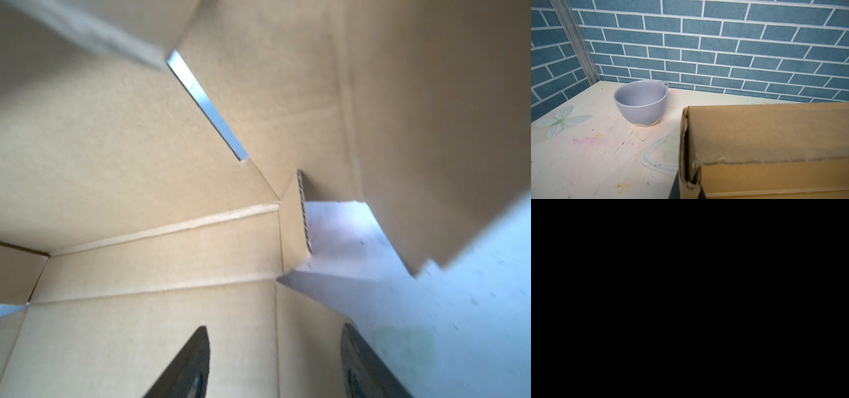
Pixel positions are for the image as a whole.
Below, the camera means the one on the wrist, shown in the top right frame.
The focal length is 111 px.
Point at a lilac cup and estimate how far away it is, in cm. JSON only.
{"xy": [642, 101], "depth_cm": 33.3}
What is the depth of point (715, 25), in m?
0.350
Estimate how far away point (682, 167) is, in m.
0.078
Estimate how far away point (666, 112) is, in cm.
33.8
